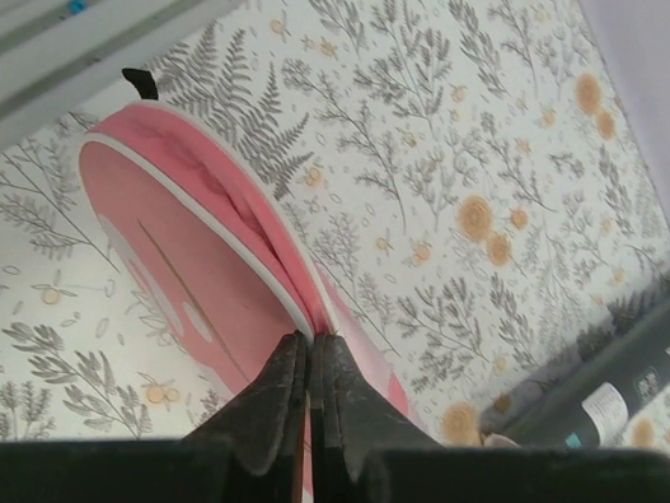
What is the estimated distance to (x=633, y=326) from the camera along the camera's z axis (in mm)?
569

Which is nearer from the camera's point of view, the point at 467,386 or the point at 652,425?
the point at 467,386

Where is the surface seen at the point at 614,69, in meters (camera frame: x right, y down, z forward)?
(0.296, -0.192, 0.590)

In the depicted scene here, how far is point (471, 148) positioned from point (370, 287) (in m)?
0.159

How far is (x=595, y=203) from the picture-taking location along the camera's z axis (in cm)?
57.3

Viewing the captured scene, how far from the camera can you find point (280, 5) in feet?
1.296

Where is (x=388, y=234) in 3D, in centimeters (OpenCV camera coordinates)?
(4.2, -1.3, 44.0)

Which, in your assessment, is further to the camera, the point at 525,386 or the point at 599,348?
the point at 599,348

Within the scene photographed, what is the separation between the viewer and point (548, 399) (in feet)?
1.623

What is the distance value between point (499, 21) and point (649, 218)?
29.3 cm

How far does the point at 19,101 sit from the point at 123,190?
0.722ft

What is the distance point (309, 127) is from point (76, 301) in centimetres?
19.9

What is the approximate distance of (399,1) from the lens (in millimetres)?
447

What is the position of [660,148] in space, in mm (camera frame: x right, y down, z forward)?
(360, -113, 614)

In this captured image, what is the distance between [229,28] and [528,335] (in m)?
0.375

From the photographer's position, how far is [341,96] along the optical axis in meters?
0.419

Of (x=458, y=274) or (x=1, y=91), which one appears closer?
(x=1, y=91)

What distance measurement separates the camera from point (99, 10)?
349 mm

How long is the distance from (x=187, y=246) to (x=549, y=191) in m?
0.463

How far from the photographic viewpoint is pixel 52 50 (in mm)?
332

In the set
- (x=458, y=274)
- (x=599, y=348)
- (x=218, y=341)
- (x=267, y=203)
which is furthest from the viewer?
(x=599, y=348)

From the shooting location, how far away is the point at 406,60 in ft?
1.479

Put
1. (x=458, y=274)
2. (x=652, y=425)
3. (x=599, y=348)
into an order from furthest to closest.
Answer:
1. (x=652, y=425)
2. (x=599, y=348)
3. (x=458, y=274)
